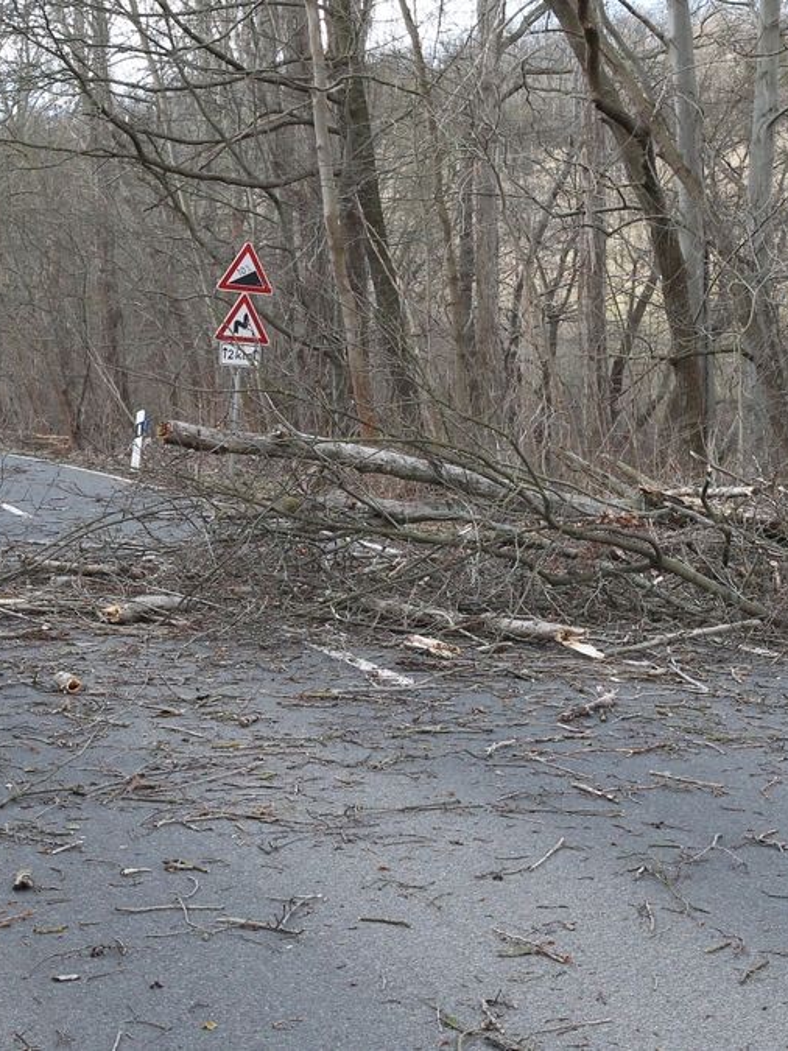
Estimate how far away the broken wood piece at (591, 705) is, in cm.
749.2
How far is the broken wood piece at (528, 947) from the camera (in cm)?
438.7
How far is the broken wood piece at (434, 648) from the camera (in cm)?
893.8
